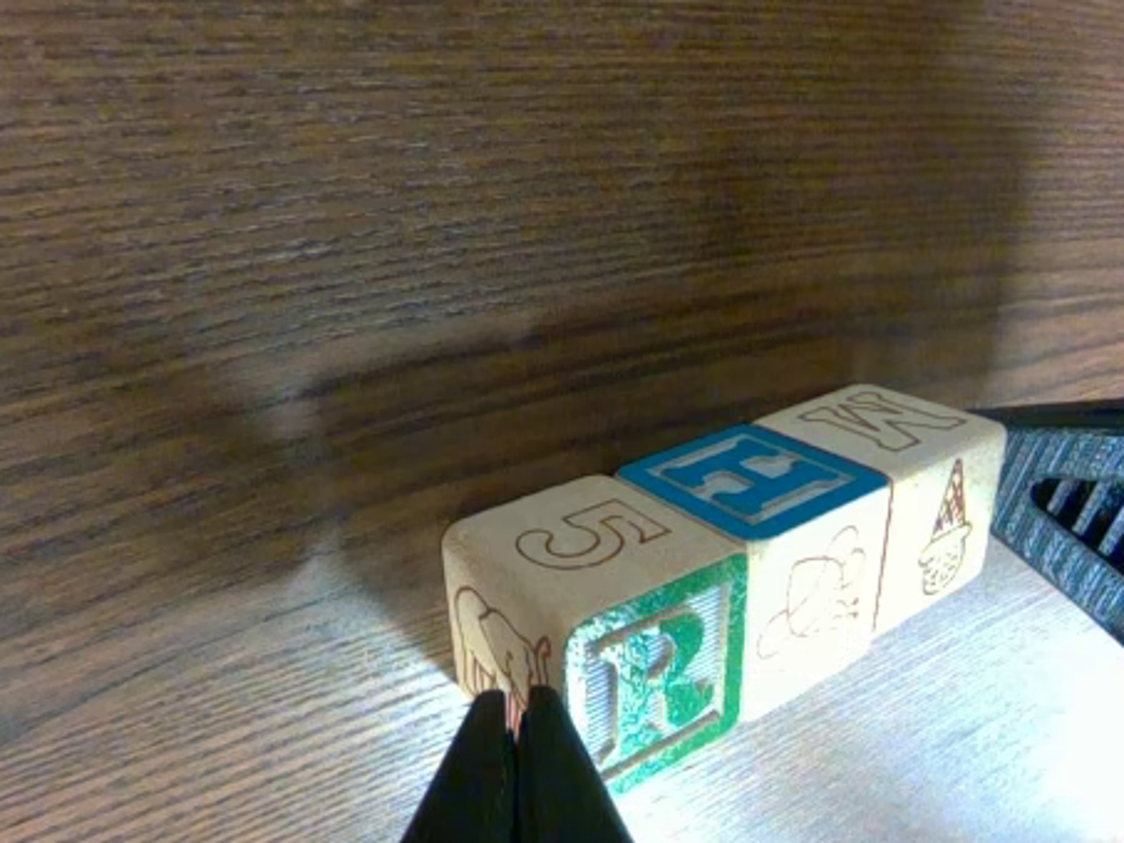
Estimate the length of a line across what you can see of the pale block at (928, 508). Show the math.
Physical span ≈ 3.8 cm
Endpoints: (858, 386), (968, 578)
Apparent span = √((968 - 858)² + (578 - 386)²) = 221 px
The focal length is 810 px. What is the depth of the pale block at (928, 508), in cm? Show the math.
Depth = focal length × physical span / apparent span = 810 × 3.8 / 221 = 13.9 cm
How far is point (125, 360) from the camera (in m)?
0.09
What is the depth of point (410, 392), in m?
0.11
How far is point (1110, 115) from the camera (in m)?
0.18
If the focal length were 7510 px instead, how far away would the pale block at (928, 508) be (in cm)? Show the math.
Depth = focal length × physical span / apparent span = 7510 × 3.8 / 221 = 129.1 cm
